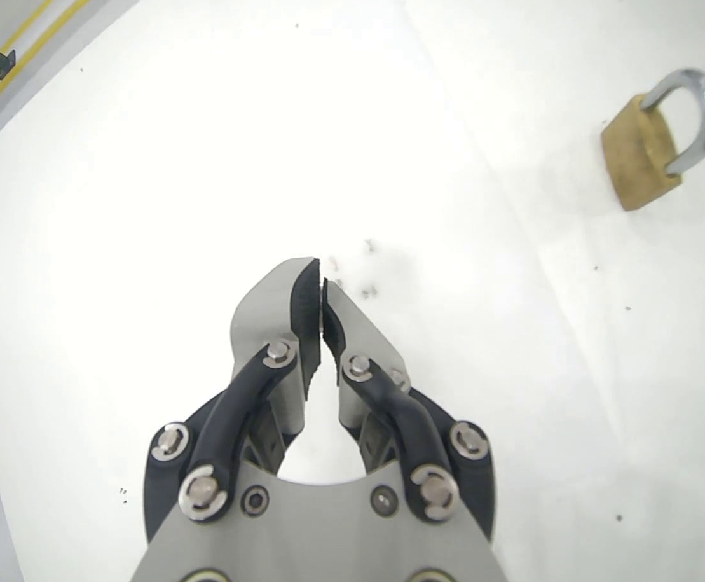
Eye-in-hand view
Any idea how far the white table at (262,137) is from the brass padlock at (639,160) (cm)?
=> Approx. 21.8 cm
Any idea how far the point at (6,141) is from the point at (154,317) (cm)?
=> Approx. 31.4 cm
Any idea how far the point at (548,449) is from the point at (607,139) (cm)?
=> Approx. 16.5 cm
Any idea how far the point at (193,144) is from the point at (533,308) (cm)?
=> Approx. 26.0 cm
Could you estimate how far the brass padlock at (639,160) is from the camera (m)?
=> Approx. 0.142 m
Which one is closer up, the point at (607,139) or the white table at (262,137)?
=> The point at (607,139)
